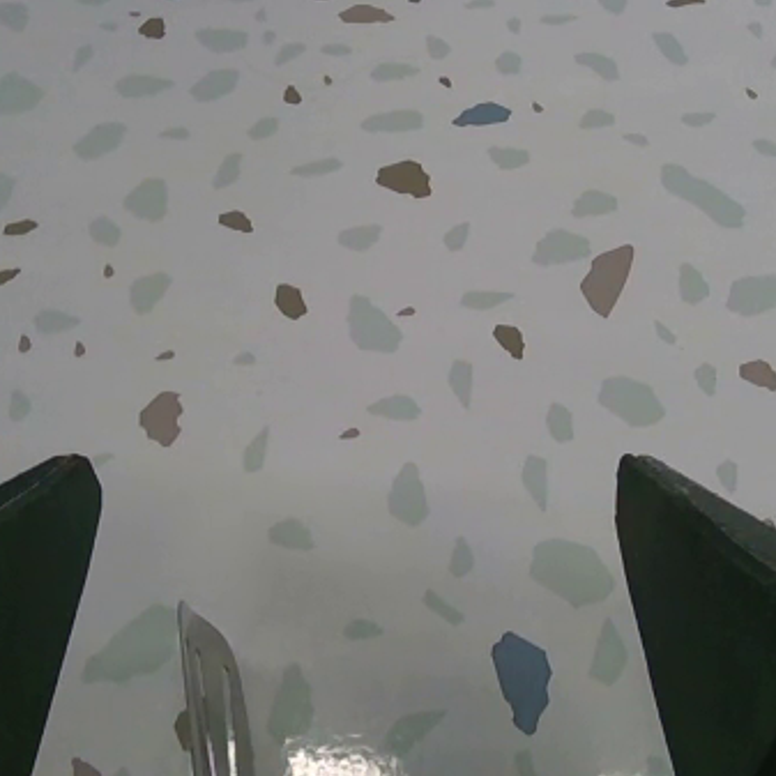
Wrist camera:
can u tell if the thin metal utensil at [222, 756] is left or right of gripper Left, no doubt.
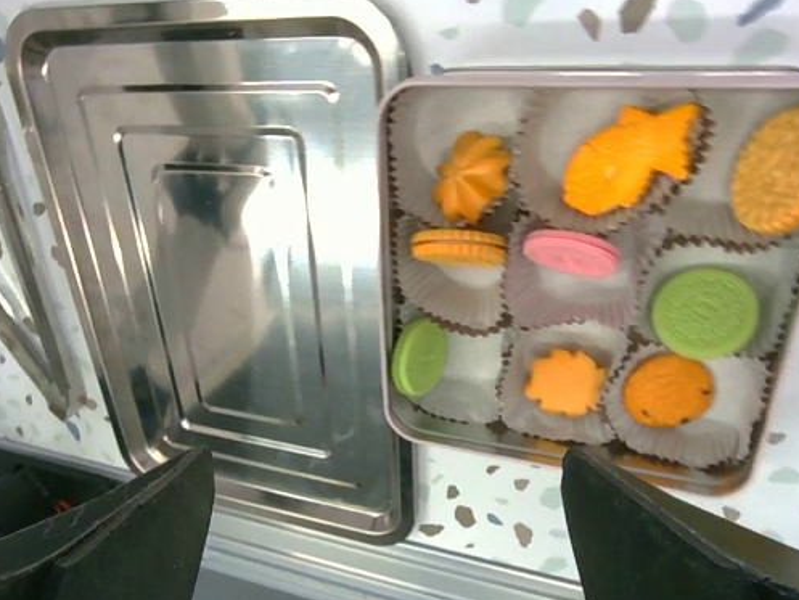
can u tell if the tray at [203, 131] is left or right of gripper Left, no doubt.
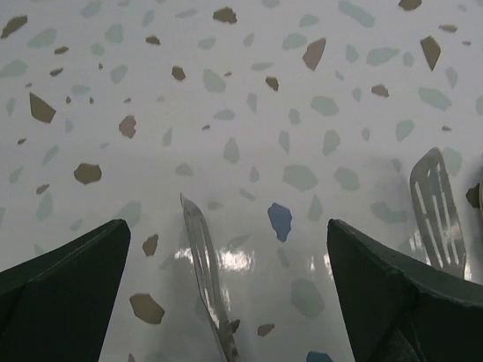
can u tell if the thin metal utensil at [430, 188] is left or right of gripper Right, no doubt.
